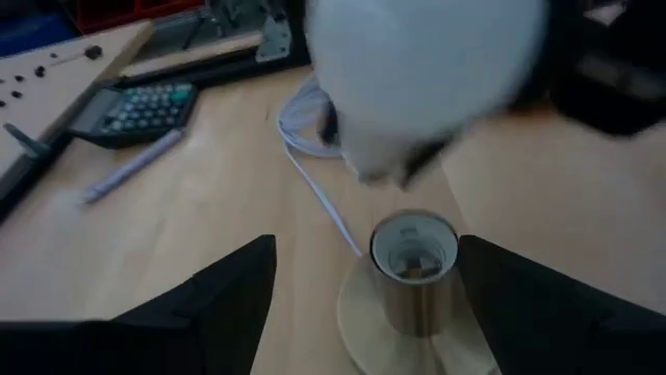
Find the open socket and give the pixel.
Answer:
(413, 266)

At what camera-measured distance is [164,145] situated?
1.269ft

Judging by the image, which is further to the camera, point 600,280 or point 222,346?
point 600,280

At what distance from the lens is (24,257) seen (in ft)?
1.03

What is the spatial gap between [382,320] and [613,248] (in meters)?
0.15

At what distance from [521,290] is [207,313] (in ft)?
0.22

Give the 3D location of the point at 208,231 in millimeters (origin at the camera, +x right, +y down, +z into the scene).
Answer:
(-108, 35, 285)

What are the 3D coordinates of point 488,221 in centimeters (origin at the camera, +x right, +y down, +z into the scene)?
(10.6, 2.1, 23.3)

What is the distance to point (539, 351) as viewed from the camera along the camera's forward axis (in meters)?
0.07

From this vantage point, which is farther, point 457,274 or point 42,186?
point 42,186

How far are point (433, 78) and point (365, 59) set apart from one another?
0.02 m

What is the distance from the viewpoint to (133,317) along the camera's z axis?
0.191 feet

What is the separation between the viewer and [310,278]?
234mm

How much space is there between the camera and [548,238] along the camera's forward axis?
0.21m

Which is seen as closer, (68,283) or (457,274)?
(457,274)

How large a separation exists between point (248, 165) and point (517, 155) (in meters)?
0.24

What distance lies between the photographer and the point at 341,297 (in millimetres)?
210

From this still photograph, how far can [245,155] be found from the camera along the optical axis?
34.8cm
